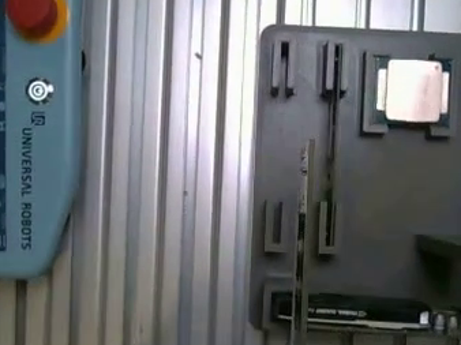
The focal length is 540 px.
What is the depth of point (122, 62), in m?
0.385
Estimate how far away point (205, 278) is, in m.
0.390
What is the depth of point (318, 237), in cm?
37.3
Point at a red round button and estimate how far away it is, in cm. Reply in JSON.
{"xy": [30, 4], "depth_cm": 32.2}
